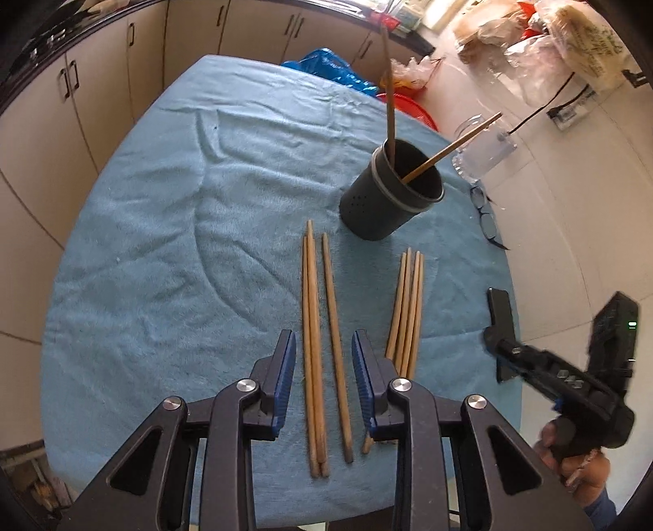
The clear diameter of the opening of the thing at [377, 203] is 7cm.
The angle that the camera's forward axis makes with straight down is 32 deg.
